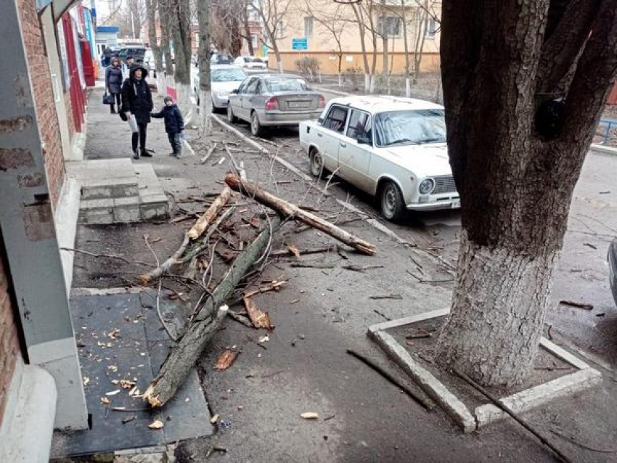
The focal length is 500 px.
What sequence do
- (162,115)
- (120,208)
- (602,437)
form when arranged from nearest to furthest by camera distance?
(602,437) < (120,208) < (162,115)

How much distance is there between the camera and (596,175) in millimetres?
11305

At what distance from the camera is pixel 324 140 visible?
998 cm

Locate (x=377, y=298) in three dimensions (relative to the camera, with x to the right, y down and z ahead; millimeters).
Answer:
(752, 728, 5465)

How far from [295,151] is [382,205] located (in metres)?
5.86

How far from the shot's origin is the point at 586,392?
12.9ft

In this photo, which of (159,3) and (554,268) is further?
(159,3)

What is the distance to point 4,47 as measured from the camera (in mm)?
2486

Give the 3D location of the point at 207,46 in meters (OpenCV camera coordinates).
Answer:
(-2.76, -5.06, 13.74)

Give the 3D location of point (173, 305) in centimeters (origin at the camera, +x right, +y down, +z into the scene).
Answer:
(-135, 74, 502)

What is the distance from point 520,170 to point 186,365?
108 inches

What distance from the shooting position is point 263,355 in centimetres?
436

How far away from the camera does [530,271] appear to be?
358 cm

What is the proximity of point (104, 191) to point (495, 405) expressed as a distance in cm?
593

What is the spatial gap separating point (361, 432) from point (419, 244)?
4184mm

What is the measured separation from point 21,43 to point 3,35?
0.08 metres

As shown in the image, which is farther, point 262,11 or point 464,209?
point 262,11

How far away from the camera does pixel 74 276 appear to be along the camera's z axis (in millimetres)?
5406

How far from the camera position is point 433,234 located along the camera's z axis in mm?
7664

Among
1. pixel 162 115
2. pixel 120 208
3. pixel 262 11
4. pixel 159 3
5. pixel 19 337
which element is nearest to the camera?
pixel 19 337

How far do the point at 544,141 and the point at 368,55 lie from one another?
39730 mm

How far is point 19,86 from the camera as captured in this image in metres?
2.53
